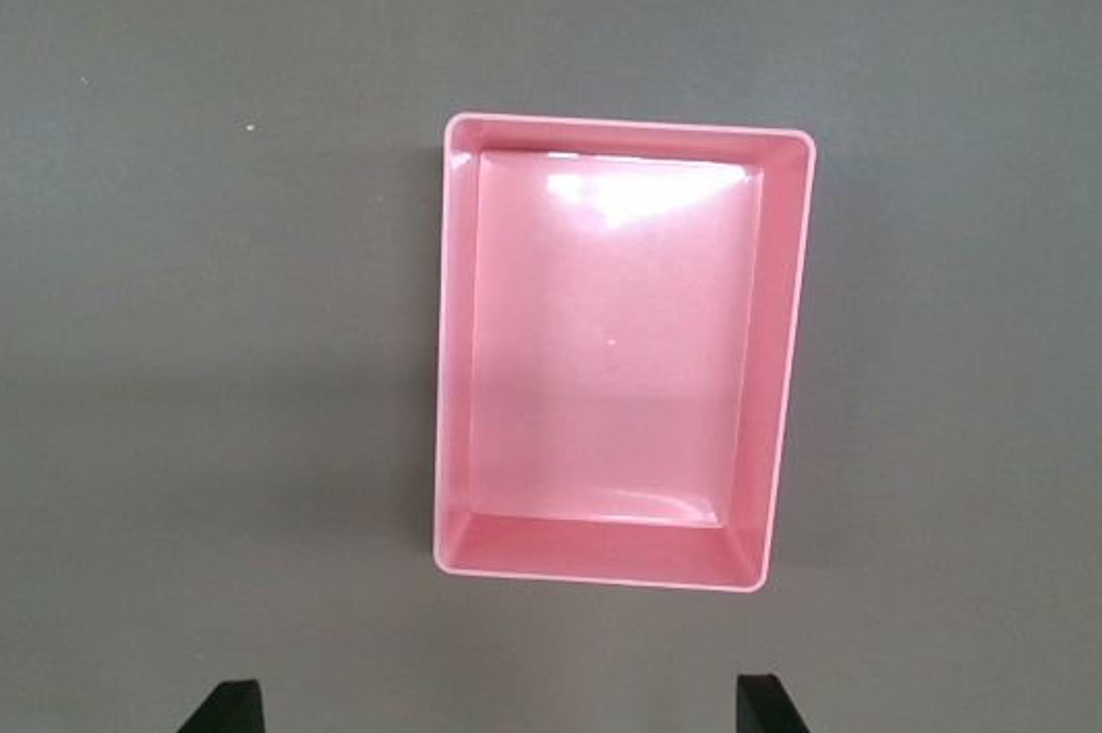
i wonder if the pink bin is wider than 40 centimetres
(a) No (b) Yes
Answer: a
